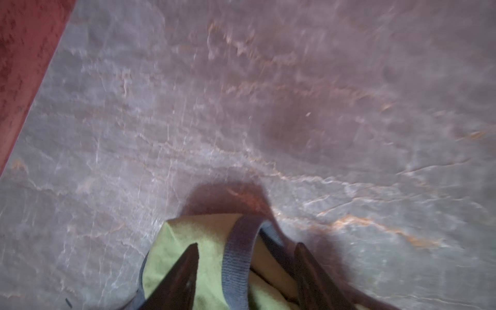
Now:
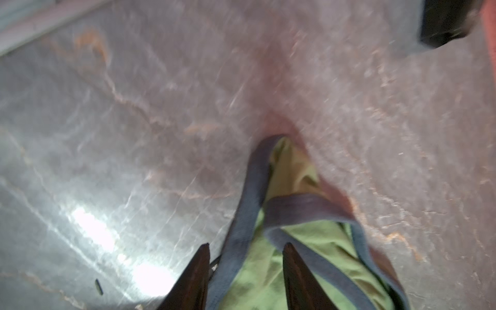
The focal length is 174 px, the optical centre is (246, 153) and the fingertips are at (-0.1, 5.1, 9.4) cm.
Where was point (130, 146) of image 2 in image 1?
[53, 214]
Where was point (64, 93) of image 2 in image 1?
[18, 197]
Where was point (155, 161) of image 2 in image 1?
[68, 219]
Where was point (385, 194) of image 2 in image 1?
[302, 174]
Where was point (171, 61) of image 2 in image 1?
[53, 152]
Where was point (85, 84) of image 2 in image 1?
[23, 188]
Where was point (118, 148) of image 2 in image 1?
[47, 217]
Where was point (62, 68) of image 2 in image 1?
[12, 184]
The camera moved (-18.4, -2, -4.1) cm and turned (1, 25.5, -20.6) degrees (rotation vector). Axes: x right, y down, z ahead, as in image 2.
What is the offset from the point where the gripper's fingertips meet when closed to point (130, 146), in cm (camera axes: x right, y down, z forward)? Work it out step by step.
Same point in image 1: (53, 214)
Lens distortion: small
With the camera's turn undone = (53, 214) rotated by (-1, -25.5, 20.6) degrees = (-385, 104)
Shift in x = -385 - 130 = -515 px
Pixels from centre = -385 - 246 = -631 px
Depth = (focal length * move right - pixels from centre * move ahead) / shift = (174 * (-18.4) - (-631) * (-4.1)) / (-515) = (-3201.6 - 2587.1) / (-515) = -5788.7 / (-515) = 11.2 cm
Right of the camera = (x - centre x) * depth / focal length = (130 - 246) * 11.2 / 174 = -7.5 cm
Down from the camera = (y - centre y) * depth / focal length = (146 - 153) * 11.2 / 174 = -0.5 cm
Offset = (right, down, depth) - fingertips = (-7.5, -0.5, 11.2) - (-0.1, 5.1, 9.4) = (-7.4, -5.6, 1.8) cm
If I closed now, would that point be between the fingertips? no
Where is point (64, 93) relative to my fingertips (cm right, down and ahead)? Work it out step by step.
Same point in image 1: (18, 197)
Lens distortion: small
With the camera's turn undone = (18, 197) rotated by (-1, -25.5, 20.6) degrees = (-599, 9)
Shift in x = -599 - 64 = -663 px
Pixels from centre = -599 - 246 = -845 px
Depth = (focal length * move right - pixels from centre * move ahead) / shift = (174 * (-18.4) - (-845) * (-4.1)) / (-663) = (-3201.6 - 3464.5) / (-663) = -6666.1 / (-663) = 10.1 cm
Right of the camera ≈ -10.5 cm
Down from the camera ≈ -3.2 cm
Offset = (right, down, depth) - fingertips = (-10.5, -3.2, 10.1) - (-0.1, 5.1, 9.4) = (-10.4, -8.3, 0.7) cm
If I closed now, would that point be between the fingertips? no
